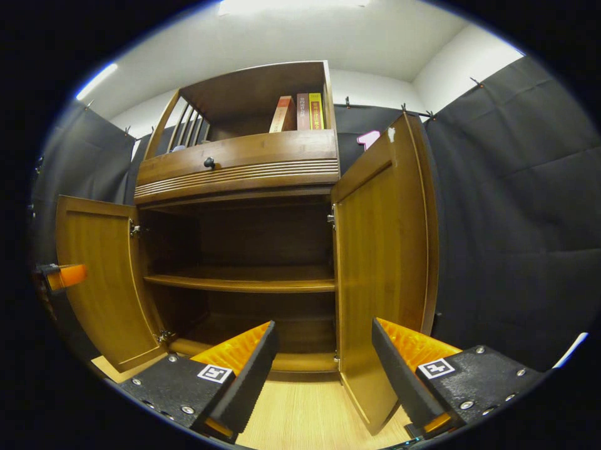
**Question:** Camera distance of the point at (348, 247)? (Unit: cm)
**Answer:** Roughly 31.8 centimeters.

**Question:** In this picture, how far from the camera is the point at (350, 297)? (Unit: cm)
**Answer:** Roughly 31.1 centimeters.

**Question:** The point at (364, 310) and the point at (392, 262): which one is nearer to the camera?
**Answer:** The point at (392, 262) is the nearer one.

**Question:** Tell me the distance from the viewpoint to the point at (206, 184). (Unit: cm)
**Answer:** About 42.4 centimeters from the camera.

**Question:** Where along the depth axis is the point at (296, 265), counting from the camera? (Unit: cm)
**Answer:** The point at (296, 265) sits about 73.5 centimeters away.

**Question:** What is the distance between the camera and the point at (352, 308)? (Unit: cm)
**Answer:** Close to 30.0 centimeters.

